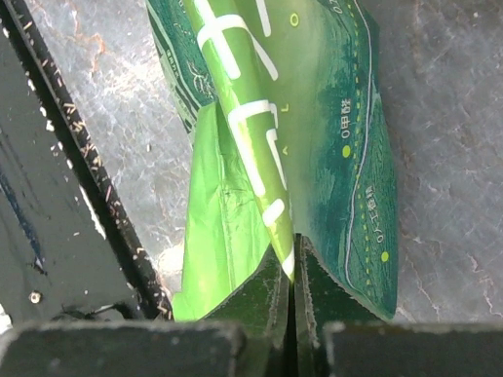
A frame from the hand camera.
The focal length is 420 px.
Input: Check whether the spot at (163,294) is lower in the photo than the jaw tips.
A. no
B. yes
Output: B. yes
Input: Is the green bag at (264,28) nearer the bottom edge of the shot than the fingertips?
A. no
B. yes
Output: A. no
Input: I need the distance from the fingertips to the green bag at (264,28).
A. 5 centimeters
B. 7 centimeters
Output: B. 7 centimeters
